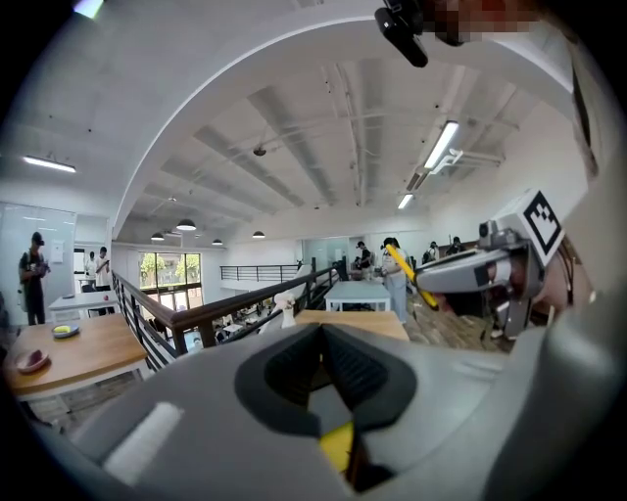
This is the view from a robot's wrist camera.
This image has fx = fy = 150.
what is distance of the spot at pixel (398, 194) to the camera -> Looks like 4.67 m.
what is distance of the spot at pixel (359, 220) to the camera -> Looks like 5.76 m.
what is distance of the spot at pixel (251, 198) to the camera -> Looks like 5.26 m.
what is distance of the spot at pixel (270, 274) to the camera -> Looks like 6.38 m.
